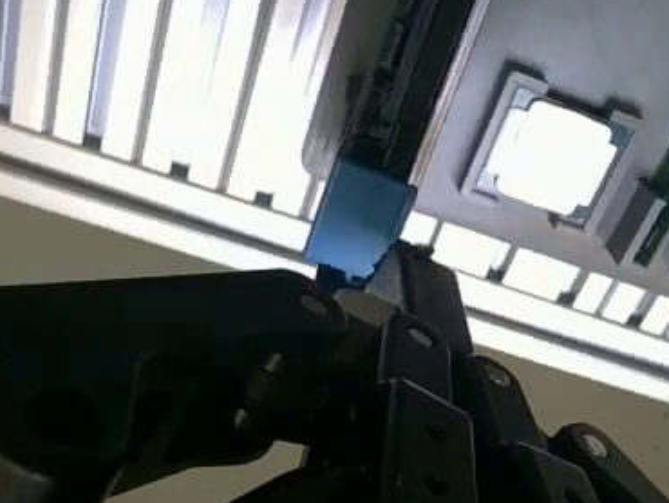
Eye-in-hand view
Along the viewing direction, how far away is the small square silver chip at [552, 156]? 30.5 cm
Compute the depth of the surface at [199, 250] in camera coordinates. 35.3 cm
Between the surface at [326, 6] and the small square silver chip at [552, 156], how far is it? 11.2 cm
